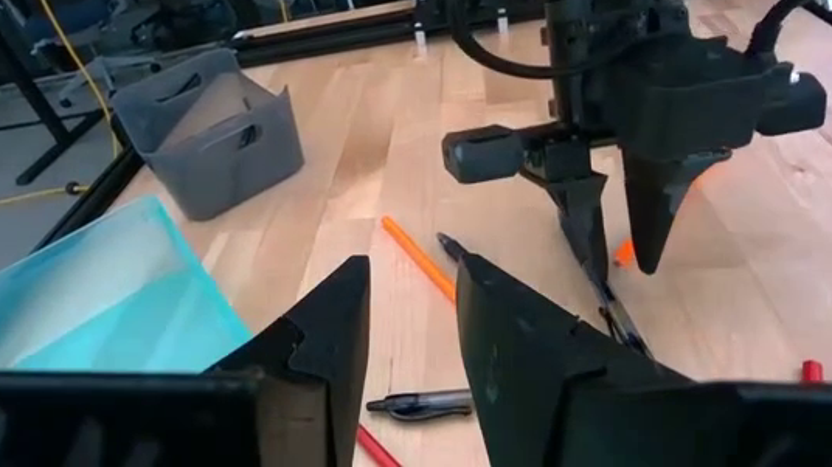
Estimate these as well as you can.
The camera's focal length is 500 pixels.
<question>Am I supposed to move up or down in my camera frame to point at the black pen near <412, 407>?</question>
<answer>down</answer>
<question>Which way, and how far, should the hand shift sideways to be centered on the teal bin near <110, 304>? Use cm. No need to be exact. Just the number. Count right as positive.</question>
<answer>-22</answer>
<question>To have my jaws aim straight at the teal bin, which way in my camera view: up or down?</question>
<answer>down</answer>
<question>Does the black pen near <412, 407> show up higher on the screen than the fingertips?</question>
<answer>no</answer>
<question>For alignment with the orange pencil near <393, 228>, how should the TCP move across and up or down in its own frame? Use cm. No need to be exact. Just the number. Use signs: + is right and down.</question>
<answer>(1, 10)</answer>
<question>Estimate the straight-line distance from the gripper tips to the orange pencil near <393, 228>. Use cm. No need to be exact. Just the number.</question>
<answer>28</answer>
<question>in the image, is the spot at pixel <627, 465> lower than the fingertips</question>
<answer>yes</answer>
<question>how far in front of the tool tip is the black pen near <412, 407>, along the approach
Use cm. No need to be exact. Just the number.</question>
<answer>12</answer>
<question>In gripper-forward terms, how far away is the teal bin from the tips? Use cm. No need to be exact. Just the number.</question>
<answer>24</answer>
